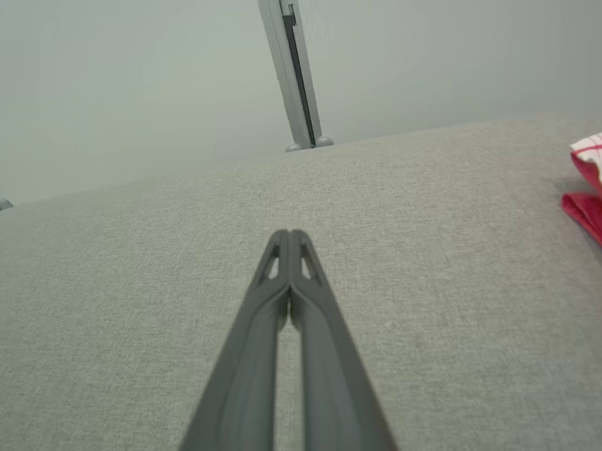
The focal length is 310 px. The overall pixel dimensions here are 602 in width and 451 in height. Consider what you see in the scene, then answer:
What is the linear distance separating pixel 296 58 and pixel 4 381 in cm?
61.7

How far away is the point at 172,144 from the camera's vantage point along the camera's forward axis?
2.353 ft

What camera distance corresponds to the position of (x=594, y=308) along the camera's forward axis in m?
0.16

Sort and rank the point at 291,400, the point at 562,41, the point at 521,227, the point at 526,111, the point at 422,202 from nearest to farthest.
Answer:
1. the point at 291,400
2. the point at 521,227
3. the point at 422,202
4. the point at 562,41
5. the point at 526,111

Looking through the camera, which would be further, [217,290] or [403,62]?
[403,62]

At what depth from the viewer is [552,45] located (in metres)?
0.52

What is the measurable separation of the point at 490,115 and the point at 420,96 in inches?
5.79

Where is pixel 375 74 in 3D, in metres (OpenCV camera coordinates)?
(0.144, -0.292, 0.593)

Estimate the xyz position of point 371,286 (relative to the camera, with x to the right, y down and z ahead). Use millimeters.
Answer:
(44, 38, 195)

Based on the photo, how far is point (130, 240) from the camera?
298 mm

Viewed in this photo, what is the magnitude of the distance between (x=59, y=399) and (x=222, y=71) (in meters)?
0.60

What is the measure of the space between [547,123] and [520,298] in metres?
0.25

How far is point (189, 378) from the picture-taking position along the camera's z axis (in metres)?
0.17

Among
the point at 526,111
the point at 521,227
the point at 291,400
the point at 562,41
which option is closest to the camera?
the point at 291,400

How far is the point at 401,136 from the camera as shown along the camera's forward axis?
37.7 centimetres

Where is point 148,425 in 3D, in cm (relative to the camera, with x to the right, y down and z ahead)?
(-8.1, 10.6, 15.9)

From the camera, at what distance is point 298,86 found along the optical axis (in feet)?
2.04

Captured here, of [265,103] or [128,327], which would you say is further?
[265,103]

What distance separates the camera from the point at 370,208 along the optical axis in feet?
0.84

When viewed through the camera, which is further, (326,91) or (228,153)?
(228,153)

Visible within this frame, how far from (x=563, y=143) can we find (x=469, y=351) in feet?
0.79

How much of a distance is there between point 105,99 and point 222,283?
665mm

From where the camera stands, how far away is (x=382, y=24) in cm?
53.9
